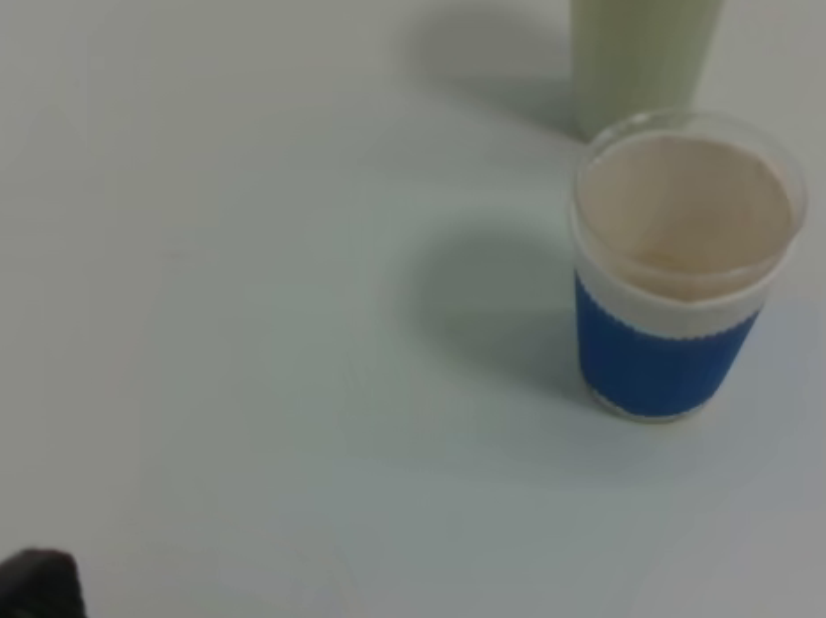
Prompt: Which vertical line of a 3x3 composition grid lies closer to the blue-sleeved cup: right or left?
Response: Right

Prompt: Would the test x > width / 2 evaluate to true for the blue-sleeved cup?
Response: Yes

